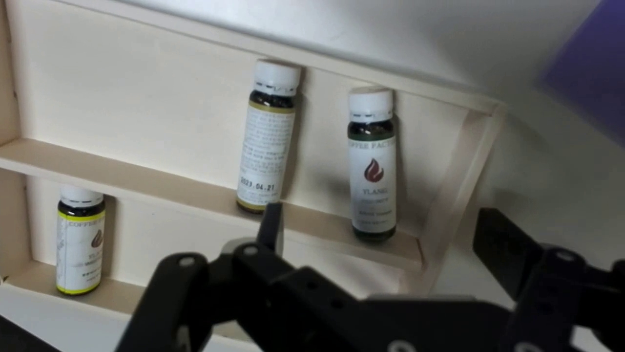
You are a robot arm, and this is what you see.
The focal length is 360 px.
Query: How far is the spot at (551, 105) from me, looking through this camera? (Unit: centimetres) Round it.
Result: Somewhere near 18 cm.
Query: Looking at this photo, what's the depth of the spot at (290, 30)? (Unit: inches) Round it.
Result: That's 7 in.
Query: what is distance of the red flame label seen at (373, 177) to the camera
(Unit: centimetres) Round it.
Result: 18 cm or so.
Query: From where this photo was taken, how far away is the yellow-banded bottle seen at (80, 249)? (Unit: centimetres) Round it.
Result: 21 cm, roughly.
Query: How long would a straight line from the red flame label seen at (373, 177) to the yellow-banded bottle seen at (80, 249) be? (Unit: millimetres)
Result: About 177 mm apart.
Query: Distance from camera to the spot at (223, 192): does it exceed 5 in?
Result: yes
